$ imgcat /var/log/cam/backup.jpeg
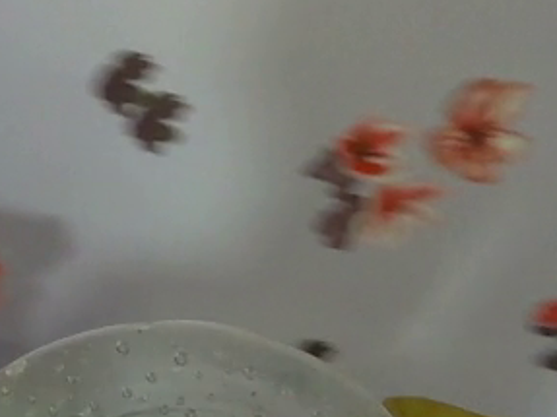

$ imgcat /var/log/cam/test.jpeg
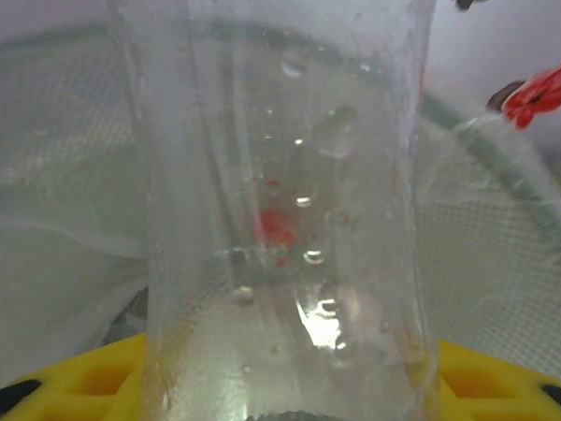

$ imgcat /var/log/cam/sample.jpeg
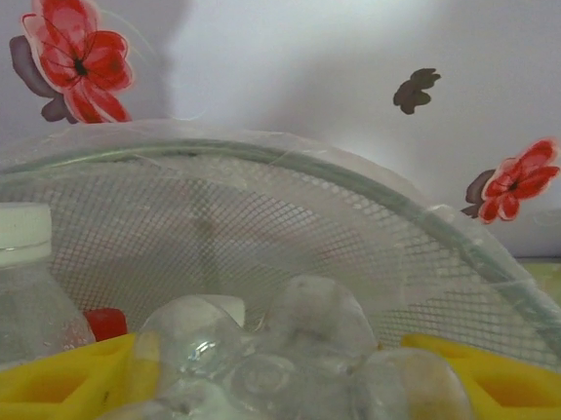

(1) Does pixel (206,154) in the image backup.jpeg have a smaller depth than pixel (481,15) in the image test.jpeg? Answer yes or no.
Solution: No
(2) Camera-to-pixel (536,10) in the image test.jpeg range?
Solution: 28.4 cm
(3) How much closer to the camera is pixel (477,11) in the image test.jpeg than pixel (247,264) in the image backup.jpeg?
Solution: 23.4 cm
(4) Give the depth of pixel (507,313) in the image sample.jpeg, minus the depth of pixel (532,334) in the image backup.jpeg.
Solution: -44.7 cm
